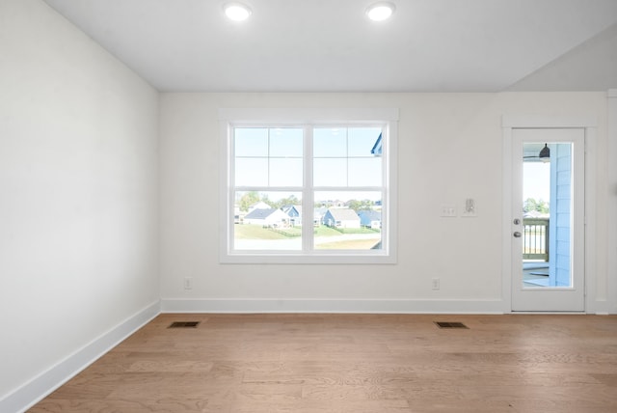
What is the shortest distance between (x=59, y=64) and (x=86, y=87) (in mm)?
290

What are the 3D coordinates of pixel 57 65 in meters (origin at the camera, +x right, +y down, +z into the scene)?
(-1.70, -0.96, 2.20)

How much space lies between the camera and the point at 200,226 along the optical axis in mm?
3725

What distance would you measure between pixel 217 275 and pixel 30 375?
6.18ft

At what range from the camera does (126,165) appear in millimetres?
3086

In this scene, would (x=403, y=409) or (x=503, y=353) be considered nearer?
(x=403, y=409)

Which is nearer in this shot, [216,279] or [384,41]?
[384,41]

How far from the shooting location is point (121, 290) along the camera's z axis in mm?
3004

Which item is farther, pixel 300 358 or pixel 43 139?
pixel 300 358

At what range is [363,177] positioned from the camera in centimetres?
388

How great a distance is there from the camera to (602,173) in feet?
12.1

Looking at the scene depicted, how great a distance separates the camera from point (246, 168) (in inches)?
153

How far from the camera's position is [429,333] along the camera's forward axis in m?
3.12

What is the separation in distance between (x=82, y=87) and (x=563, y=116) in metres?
4.76

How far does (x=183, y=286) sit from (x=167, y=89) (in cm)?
223

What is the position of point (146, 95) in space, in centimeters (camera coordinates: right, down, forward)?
(-171, -117, 341)

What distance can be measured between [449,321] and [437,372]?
3.98 ft

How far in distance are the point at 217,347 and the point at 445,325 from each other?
226 cm

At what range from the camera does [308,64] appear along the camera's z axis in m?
2.97

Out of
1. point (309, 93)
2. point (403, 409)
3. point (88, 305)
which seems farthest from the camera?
point (309, 93)

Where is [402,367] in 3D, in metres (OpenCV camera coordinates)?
(0.71, 1.22, 2.45)

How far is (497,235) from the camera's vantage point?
3.70 metres

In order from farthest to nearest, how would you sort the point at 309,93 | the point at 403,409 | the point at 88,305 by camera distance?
the point at 309,93 > the point at 88,305 > the point at 403,409
